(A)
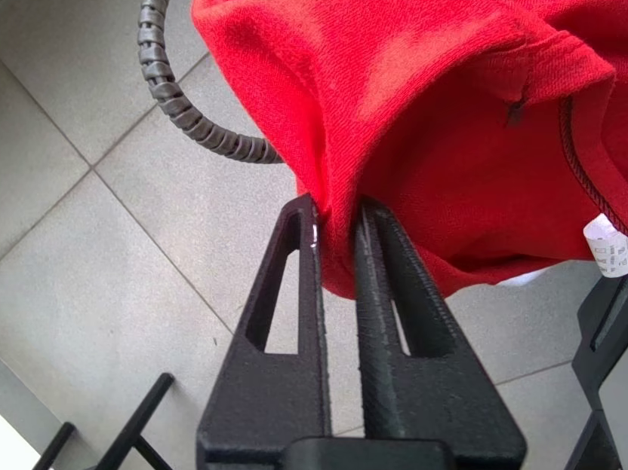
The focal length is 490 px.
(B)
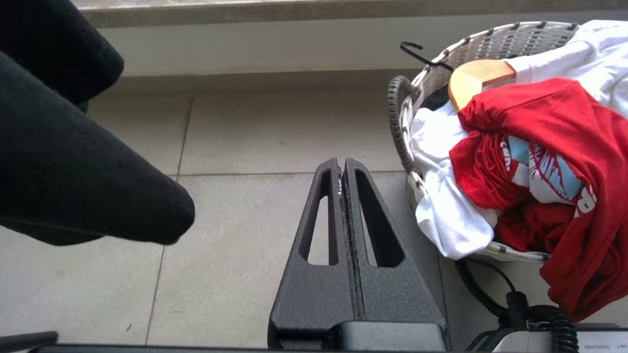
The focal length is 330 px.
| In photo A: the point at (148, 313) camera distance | 0.852 m |
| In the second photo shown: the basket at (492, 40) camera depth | 0.502 m |
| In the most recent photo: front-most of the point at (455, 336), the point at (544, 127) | the point at (544, 127) |
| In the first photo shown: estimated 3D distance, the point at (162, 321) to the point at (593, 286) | 0.659 m |
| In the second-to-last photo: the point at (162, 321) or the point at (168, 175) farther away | the point at (162, 321) |
